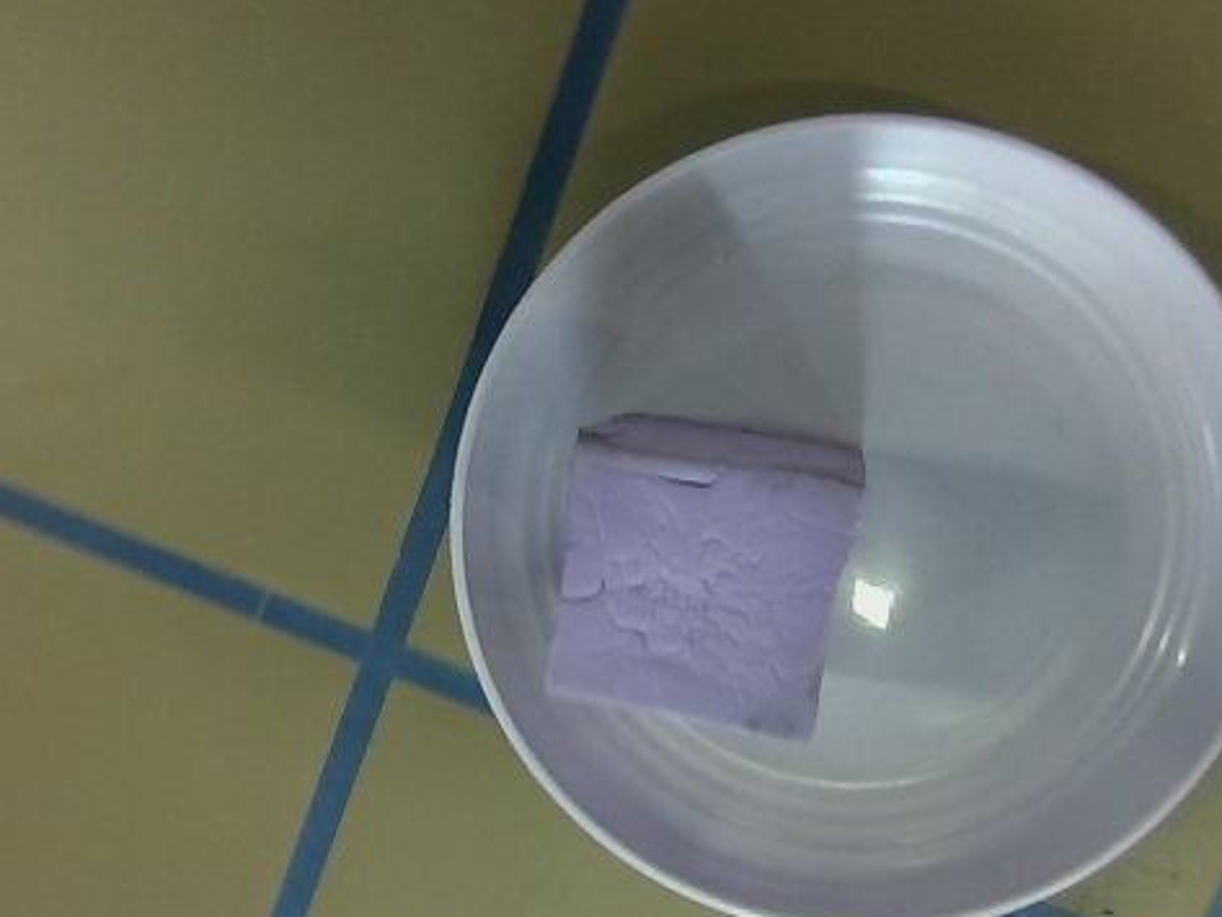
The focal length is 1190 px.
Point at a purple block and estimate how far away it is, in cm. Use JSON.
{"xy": [709, 533], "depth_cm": 24.8}
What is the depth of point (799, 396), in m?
0.300
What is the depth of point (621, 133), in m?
0.296
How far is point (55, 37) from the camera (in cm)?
30.1
